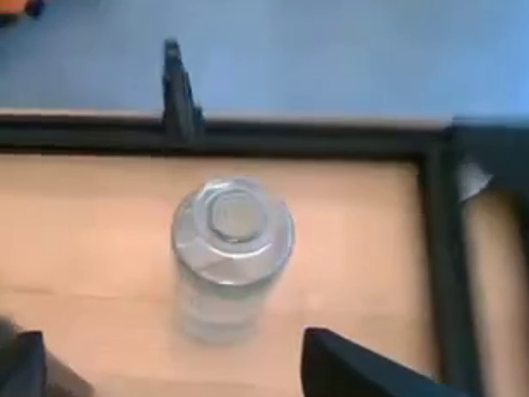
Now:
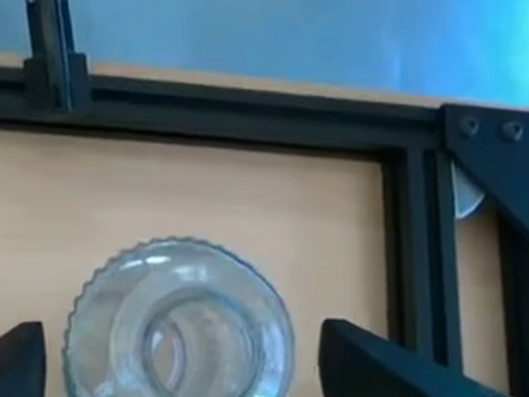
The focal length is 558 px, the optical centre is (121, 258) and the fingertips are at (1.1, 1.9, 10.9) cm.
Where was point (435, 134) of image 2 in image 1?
[449, 139]
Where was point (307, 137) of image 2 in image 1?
[356, 148]
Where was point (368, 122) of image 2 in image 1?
[399, 135]
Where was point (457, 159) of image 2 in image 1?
[466, 157]
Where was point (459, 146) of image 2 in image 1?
[467, 145]
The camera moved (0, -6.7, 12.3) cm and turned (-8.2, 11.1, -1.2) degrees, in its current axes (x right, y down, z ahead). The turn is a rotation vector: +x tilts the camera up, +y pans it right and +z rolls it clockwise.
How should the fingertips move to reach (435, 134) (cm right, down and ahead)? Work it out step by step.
Same point in image 1: (449, 139)
Lens distortion: small
Without the rotation = (449, 139) rotated by (8.2, -11.1, 1.2) degrees = (329, 73)
Shift in x = 329 - 435 = -106 px
Pixels from centre = 329 - 121 = 208 px
Depth = (focal length · move right - pixels from centre · move ahead) / shift = (558 · 0 - 208 · 12.3) / (-106) = (0 - 2558.4) / (-106) = -2558.4 / (-106) = 24.1 cm
Right of the camera = (x - centre x) · depth / focal length = (435 - 121) · 24.1 / 558 = 13.6 cm
Down from the camera = (y - centre y) · depth / focal length = (134 - 258) · 24.1 / 558 = -5.4 cm
Offset = (right, down, depth) - fingertips = (13.6, -5.4, 24.1) - (1.1, 1.9, 10.9) = (12.5, -7.3, 13.2) cm
Would closing now pinch that exact spot? no
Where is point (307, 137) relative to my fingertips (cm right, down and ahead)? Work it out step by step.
Same point in image 1: (356, 148)
Lens distortion: small
Without the rotation = (356, 148) rotated by (8.2, -11.1, 1.2) degrees = (246, 75)
Shift in y = 75 - 137 = -62 px
Pixels from centre = 75 - 258 = -183 px
Depth = (focal length · move down - pixels from centre · move ahead) / shift = (558 · (-6.7) - (-183) · 12.3) / (-62) = (-3738.6 - (-2250.9)) / (-62) = -1487.7 / (-62) = 24.0 cm
Right of the camera = (x - centre x) · depth / focal length = (307 - 121) · 24.0 / 558 = 8.0 cm
Down from the camera = (y - centre y) · depth / focal length = (137 - 258) · 24.0 / 558 = -5.2 cm
Offset = (right, down, depth) - fingertips = (8.0, -5.2, 24.0) - (1.1, 1.9, 10.9) = (6.9, -7.1, 13.1) cm
Would closing now pinch that exact spot? no
